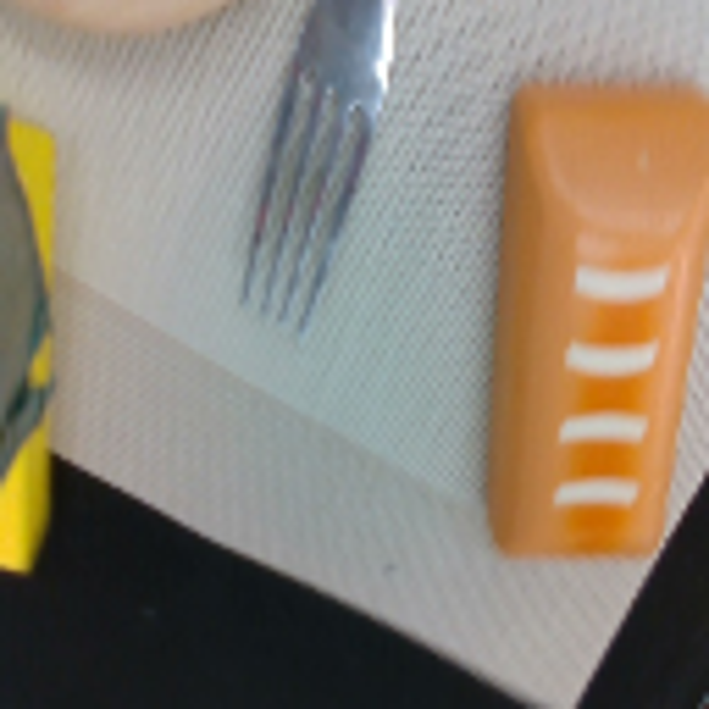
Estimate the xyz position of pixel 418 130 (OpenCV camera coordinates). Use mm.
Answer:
(17, -45, 173)

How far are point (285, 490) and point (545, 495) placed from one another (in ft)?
0.252

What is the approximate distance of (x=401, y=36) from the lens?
0.545 feet

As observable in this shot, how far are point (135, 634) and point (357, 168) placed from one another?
0.134m

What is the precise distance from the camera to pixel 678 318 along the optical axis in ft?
0.538

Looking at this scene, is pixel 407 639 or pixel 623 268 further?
pixel 407 639

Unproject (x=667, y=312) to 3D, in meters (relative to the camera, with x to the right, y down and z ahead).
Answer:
(0.075, -0.009, 0.163)

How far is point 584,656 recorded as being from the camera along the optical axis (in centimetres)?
23.3

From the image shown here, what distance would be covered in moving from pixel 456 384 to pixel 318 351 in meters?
0.041

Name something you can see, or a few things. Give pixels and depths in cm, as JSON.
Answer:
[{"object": "metal fork", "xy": [312, 163], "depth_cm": 17.4}, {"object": "woven placemat", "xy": [279, 418], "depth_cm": 19.9}, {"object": "golden bread loaf", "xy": [600, 318], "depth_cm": 16.3}]

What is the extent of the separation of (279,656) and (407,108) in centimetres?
14.0

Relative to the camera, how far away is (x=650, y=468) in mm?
177

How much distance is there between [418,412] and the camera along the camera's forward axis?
201 mm

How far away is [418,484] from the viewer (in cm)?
20.9

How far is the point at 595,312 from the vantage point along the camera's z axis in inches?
6.39

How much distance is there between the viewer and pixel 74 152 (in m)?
0.171

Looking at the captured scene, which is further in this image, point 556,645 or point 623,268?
point 556,645
